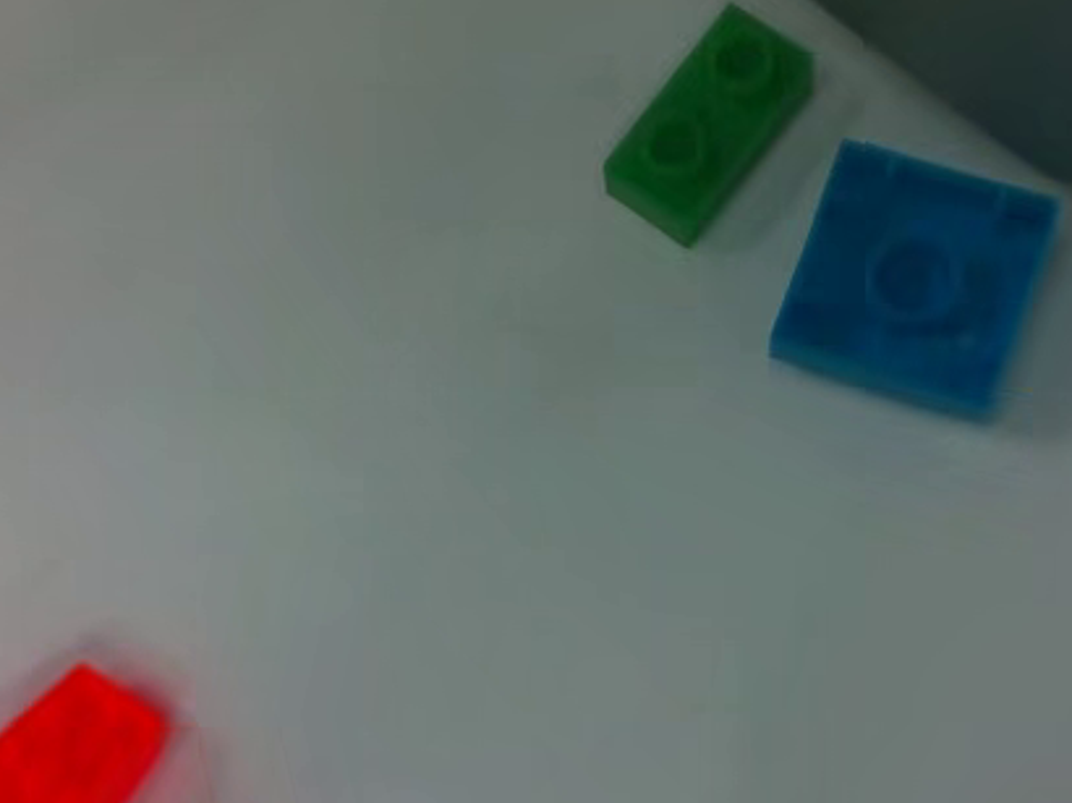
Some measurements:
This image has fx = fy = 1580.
Any idea how wide the green block located at (725, 105) is? (Unit: centimeters)
1.8
Determine whether the blue block located at (916, 275) is narrower than 1 cm. Return a boolean.
False
What is the depth value of the green block located at (725, 105)? (Unit: centimeters)
23.6
